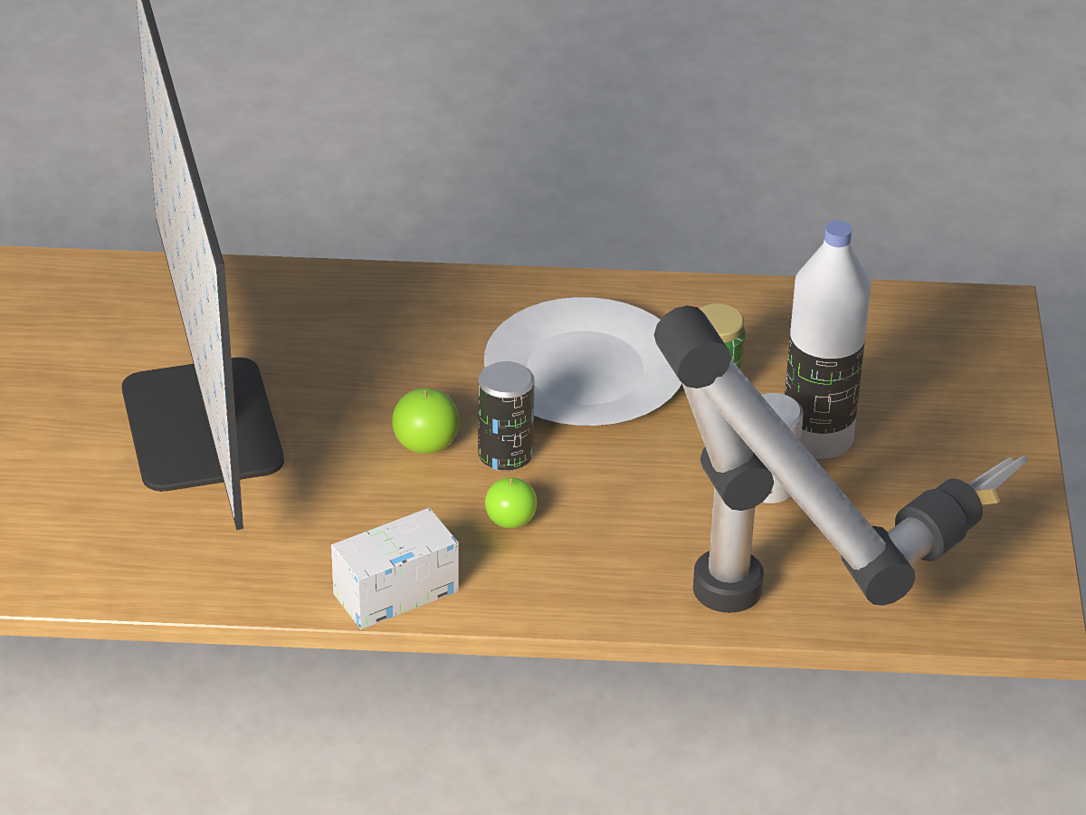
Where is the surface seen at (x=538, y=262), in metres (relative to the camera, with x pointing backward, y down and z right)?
(-4.906, -0.252, -0.009)

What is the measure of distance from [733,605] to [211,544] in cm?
60.7

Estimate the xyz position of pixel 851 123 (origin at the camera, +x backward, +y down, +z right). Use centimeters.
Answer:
(-524.6, -52.7, 57.3)

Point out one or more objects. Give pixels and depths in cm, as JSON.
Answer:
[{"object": "bottle", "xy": [828, 342], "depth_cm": 327.6}, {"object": "can", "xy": [505, 416], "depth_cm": 330.3}]

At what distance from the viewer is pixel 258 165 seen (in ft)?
16.780

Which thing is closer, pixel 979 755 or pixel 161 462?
pixel 161 462

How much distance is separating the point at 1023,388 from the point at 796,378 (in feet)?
1.110

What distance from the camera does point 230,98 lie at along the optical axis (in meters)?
5.278

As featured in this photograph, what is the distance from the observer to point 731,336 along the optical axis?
11.149ft

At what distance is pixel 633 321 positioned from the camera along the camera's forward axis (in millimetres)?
3568

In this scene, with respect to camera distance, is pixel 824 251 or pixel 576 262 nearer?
pixel 824 251

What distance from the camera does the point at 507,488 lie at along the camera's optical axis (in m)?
3.259

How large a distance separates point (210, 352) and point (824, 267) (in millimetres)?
707

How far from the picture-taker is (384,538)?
3158 mm

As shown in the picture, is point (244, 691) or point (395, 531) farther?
point (244, 691)

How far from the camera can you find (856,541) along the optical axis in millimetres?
3063

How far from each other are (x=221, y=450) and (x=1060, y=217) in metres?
2.296

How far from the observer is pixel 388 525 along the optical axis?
10.413ft
